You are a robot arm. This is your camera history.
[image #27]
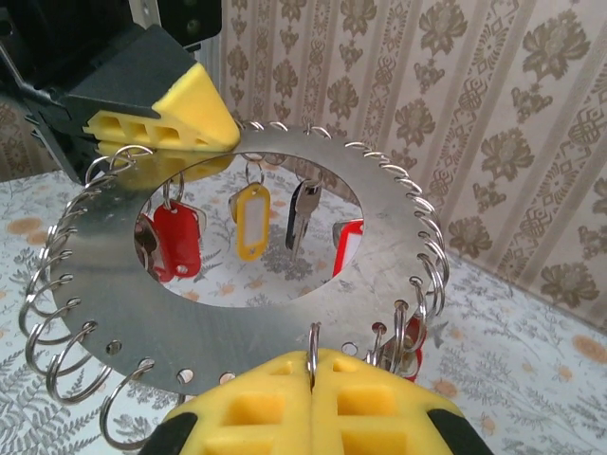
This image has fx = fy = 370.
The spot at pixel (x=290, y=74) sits 70.6 cm from the camera.
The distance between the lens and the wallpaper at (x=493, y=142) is 50.6 cm.
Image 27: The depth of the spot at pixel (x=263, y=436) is 5.7 cm.
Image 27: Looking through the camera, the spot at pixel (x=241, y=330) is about 11.0 cm away.
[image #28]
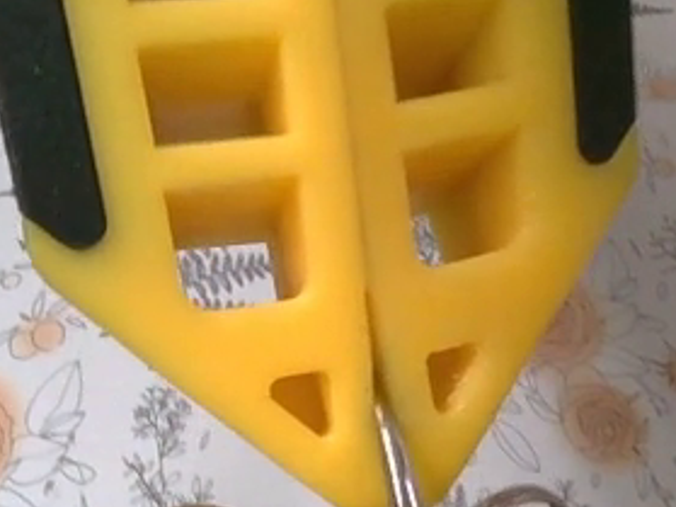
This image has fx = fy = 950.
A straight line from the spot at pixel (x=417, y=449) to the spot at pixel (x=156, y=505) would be 21.7 cm long.
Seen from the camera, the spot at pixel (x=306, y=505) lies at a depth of 28.8 cm.
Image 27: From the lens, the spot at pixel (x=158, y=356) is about 10.6 cm away.
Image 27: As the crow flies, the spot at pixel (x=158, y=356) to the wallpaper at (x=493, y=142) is 52.4 cm.
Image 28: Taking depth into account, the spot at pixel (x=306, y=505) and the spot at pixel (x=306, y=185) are 22.6 cm apart.
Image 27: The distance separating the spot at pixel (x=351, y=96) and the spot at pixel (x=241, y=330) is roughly 59.0 cm.
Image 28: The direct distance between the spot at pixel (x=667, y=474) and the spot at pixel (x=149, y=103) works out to 26.6 cm.
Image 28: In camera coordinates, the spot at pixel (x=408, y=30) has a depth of 8.0 cm.
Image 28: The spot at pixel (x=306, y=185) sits 7.7 cm from the camera.
